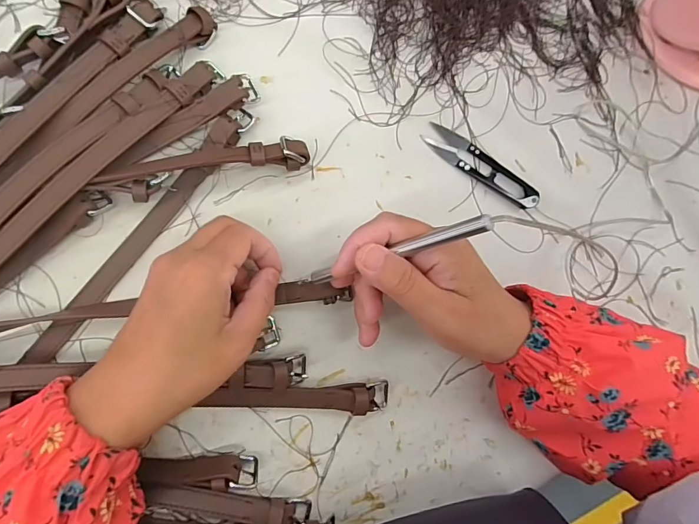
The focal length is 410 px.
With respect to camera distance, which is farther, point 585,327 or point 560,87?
point 560,87

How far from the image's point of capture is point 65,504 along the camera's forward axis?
0.625ft

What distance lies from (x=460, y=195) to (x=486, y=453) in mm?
196

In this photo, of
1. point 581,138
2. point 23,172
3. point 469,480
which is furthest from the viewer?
point 581,138

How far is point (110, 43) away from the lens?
272 millimetres

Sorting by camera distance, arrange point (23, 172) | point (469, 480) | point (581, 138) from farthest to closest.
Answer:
point (581, 138)
point (469, 480)
point (23, 172)

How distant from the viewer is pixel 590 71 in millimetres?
355

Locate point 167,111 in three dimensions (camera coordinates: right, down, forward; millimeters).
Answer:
(-128, -106, 277)

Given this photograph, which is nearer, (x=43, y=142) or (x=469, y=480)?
(x=43, y=142)

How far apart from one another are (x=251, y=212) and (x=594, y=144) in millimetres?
291

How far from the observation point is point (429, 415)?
310 millimetres

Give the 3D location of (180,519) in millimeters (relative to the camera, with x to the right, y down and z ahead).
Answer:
(-111, 168, 270)

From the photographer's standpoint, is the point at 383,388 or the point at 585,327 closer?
the point at 585,327

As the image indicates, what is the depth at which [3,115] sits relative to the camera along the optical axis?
254 millimetres

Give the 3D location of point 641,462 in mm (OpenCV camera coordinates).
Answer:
(187, 129, 282)

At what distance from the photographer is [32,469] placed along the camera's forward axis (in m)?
0.19

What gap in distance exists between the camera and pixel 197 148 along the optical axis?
0.950ft

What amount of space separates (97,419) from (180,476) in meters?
0.09

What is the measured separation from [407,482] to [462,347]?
120 mm

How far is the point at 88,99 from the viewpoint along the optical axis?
0.27 m

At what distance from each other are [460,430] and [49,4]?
1.426 ft

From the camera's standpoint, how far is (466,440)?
1.025ft

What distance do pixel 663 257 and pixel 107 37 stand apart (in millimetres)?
460
